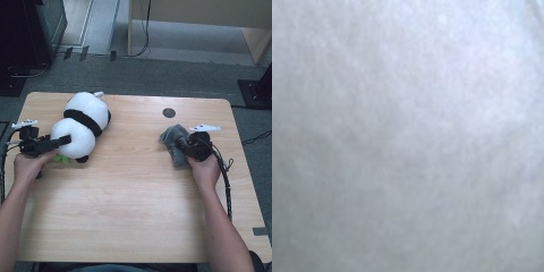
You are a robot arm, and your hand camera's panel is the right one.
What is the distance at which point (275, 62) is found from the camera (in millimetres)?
73

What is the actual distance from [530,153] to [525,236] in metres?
0.012

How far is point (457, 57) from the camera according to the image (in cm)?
7.8

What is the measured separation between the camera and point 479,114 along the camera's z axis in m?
0.077

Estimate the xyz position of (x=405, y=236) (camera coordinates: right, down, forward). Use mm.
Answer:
(-1, 14, 74)

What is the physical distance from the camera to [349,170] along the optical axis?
0.239 feet

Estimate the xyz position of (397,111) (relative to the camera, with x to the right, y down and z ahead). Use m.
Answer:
(-0.002, -0.003, 0.074)

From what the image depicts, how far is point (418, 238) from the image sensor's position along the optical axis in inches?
2.93

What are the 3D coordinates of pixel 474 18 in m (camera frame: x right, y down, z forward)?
(0.009, -0.017, 0.080)

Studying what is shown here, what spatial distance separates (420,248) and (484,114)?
0.067 feet

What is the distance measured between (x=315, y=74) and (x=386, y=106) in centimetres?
1.1

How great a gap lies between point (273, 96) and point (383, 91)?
0.015 meters

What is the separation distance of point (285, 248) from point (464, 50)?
0.122 ft

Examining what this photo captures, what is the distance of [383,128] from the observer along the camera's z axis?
0.242 ft

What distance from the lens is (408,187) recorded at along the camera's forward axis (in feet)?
0.244

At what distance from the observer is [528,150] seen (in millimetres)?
80

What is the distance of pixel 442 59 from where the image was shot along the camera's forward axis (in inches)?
3.02
